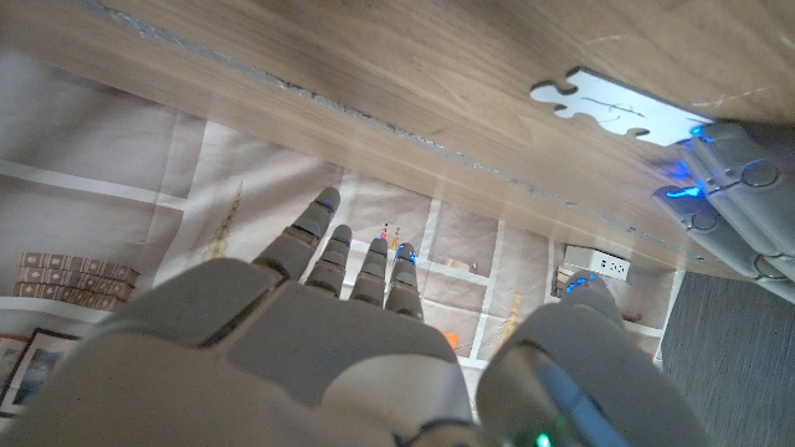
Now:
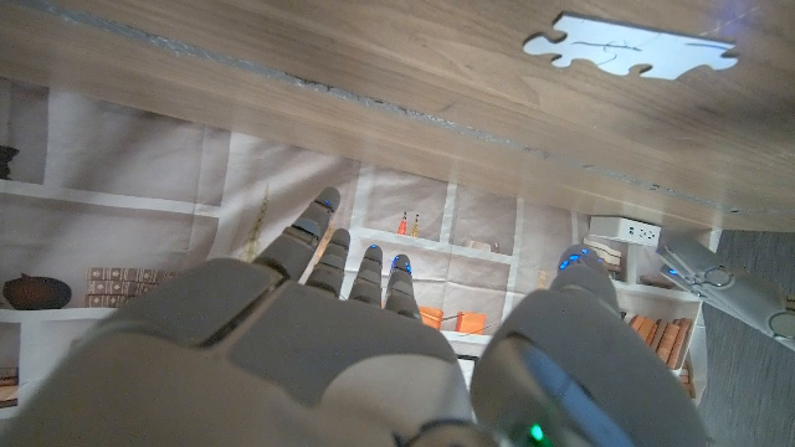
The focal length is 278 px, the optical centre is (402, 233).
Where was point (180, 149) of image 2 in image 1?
[147, 132]
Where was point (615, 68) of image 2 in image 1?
[614, 128]
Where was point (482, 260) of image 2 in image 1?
[460, 279]
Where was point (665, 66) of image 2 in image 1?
[661, 133]
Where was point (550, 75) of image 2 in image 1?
[548, 118]
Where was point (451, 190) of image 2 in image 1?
[435, 206]
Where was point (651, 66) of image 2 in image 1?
[648, 131]
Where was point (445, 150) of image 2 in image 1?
[432, 170]
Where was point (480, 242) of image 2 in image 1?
[459, 262]
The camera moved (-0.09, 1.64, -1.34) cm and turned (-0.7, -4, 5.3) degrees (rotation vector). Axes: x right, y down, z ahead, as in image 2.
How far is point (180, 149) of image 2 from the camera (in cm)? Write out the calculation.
In image 1: (147, 132)
Lens distortion: small
With the camera's turn undone = (147, 132) rotated by (0.7, 4, -5.3) degrees = (172, 156)
Disparity in x = 172 − 180 = -8 px, too small to triangulate
Depth by eye ≈ 43.3 cm
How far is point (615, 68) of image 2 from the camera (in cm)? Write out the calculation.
In image 1: (614, 128)
Lens distortion: small, but non-square pixels can throw off triangulation
Depth by eye ≈ 14.8 cm
